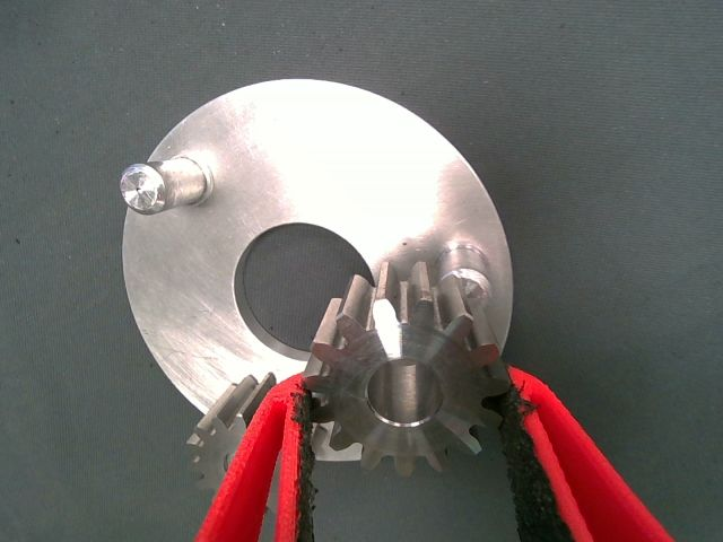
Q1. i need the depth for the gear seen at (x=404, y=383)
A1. about 3.4 in

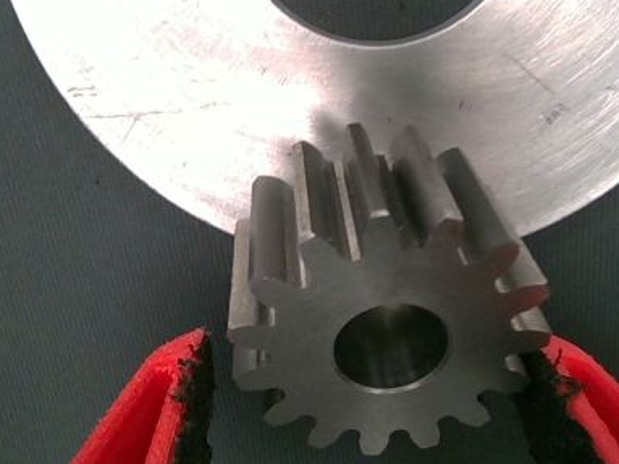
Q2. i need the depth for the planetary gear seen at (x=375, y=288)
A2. about 3.1 in

